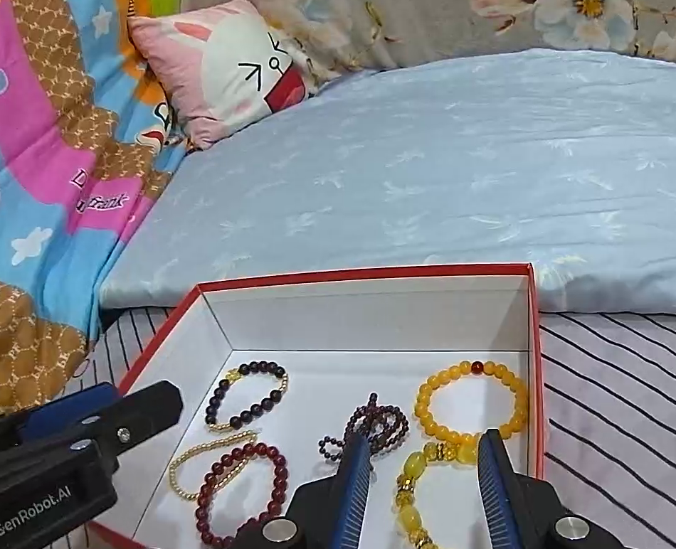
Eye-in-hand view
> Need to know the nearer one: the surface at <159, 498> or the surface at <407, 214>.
Looks like the surface at <159, 498>.
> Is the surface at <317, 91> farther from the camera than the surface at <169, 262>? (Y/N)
Y
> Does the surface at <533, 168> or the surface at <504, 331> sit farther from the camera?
The farther one is the surface at <533, 168>.
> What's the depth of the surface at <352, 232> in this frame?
About 37.4 cm.
